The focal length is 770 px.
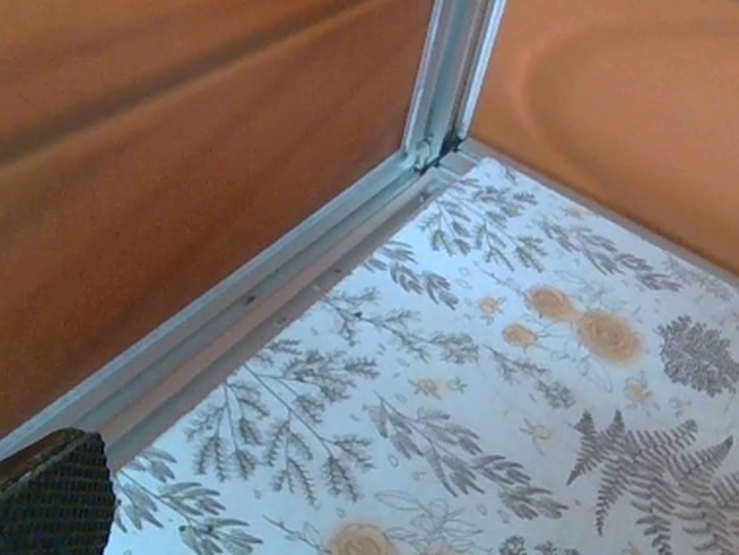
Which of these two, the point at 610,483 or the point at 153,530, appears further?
the point at 610,483

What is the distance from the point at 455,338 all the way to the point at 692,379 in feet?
0.47

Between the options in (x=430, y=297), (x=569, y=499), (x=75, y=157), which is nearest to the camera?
(x=75, y=157)

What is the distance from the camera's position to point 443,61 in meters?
0.58

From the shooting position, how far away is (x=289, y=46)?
41.7 centimetres

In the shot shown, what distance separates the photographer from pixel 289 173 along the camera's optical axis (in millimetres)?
493

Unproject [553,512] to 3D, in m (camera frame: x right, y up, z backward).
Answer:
(0.088, -0.111, -0.367)

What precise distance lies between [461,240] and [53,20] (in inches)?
11.27

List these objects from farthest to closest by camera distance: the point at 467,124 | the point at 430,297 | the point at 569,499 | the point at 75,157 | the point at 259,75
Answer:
1. the point at 467,124
2. the point at 430,297
3. the point at 259,75
4. the point at 569,499
5. the point at 75,157

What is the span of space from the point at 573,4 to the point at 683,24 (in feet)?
0.26

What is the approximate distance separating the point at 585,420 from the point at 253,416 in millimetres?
172

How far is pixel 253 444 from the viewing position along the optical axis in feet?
1.22

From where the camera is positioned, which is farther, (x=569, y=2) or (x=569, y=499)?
(x=569, y=2)

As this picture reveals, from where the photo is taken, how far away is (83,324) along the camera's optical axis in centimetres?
39.9

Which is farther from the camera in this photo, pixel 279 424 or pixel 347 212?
pixel 347 212

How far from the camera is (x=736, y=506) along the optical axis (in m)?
0.38

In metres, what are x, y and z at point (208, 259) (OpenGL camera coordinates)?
(-0.094, 0.011, -0.468)

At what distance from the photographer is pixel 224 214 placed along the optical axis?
0.46 meters

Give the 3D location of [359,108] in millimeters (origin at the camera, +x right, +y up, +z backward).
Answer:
(-7, 117, -529)

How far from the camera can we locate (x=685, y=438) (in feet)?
1.34

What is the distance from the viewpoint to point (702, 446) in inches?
16.02

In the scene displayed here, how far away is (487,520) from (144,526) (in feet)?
0.49

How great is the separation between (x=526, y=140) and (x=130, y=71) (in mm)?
353
